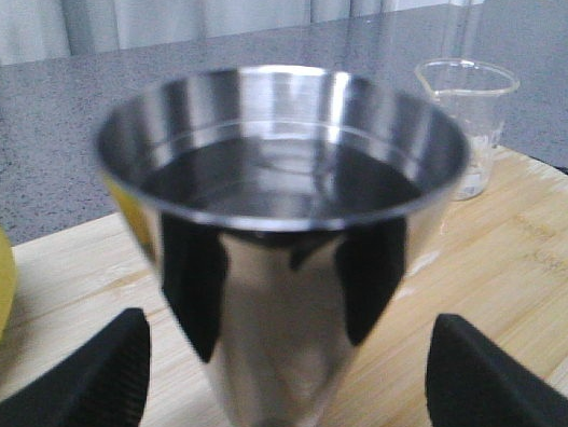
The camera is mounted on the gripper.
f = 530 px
Query: From the spot at pixel (475,422), how far is the spot at pixel (32,203)? Measure in cm. No need to be exact.
Result: Roughly 27 cm.
Query: Of the spot at pixel (8,96) and the spot at pixel (72,275), which is a longer way from the camera?
Result: The spot at pixel (8,96).
Query: Depth of the spot at pixel (32,203) from the viewer? Measure in cm. No need to be exact.
Result: Roughly 30 cm.
Query: Checking: how far is the spot at pixel (73,293) from my camera right now? Measure in cm. No need to be exact.
Result: Roughly 21 cm.
Query: Depth to the spot at pixel (475,422), please. Measure in cm. No need to be exact.
Result: Roughly 9 cm.
Query: From this vantage point, how far off is the spot at pixel (180,141)? Measure in cm. No need to be exact.
Result: Roughly 8 cm.
Query: What's the depth to the spot at pixel (61,412)? Measure in cm. No need to be exact.
Result: Roughly 7 cm.
Query: In three-dimensional space, how far apart are the spot at pixel (73,293) and the spot at pixel (72,275)? Measure in cm. No need to be exact.
Result: Roughly 1 cm.
